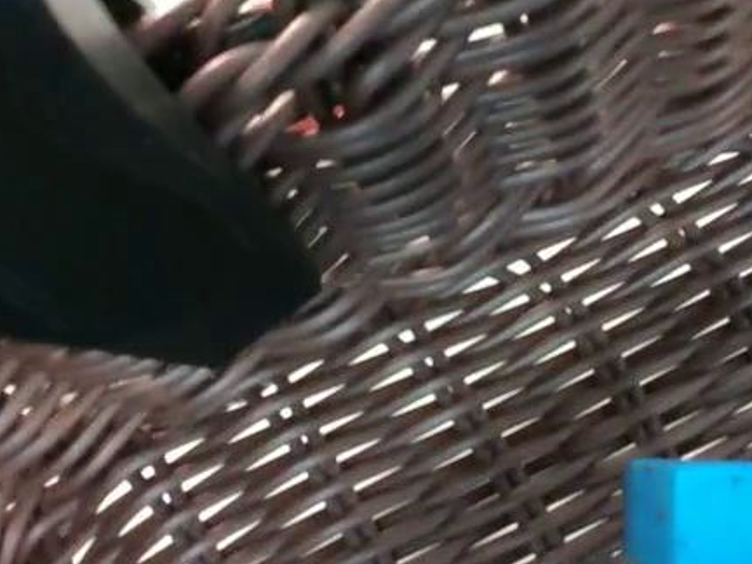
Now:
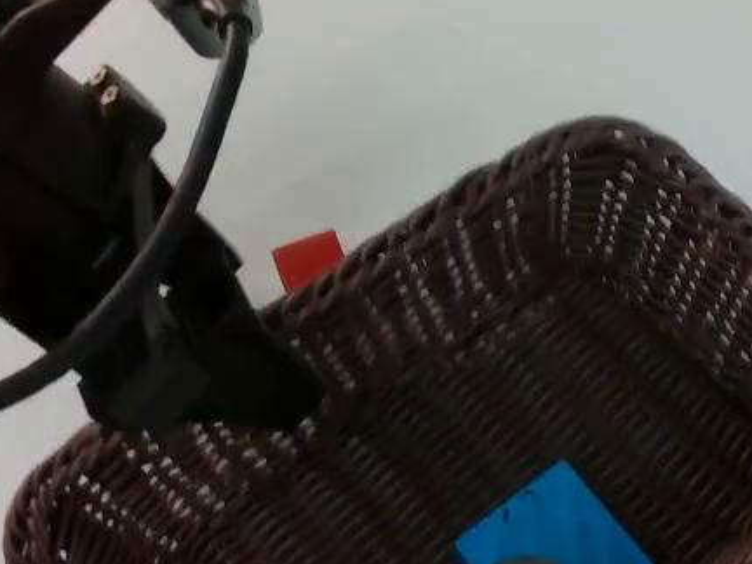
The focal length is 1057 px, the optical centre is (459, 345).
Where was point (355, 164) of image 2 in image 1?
out of view
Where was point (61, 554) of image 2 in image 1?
out of view
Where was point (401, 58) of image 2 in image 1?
out of view
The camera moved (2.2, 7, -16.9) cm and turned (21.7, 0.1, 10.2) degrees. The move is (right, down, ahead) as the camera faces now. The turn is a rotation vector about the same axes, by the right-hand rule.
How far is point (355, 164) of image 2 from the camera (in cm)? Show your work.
In image 1: out of view, so can't triangulate
Depth ≈ 51.4 cm
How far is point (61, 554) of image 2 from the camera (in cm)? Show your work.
In image 1: out of view, so can't triangulate
Depth ≈ 36.9 cm
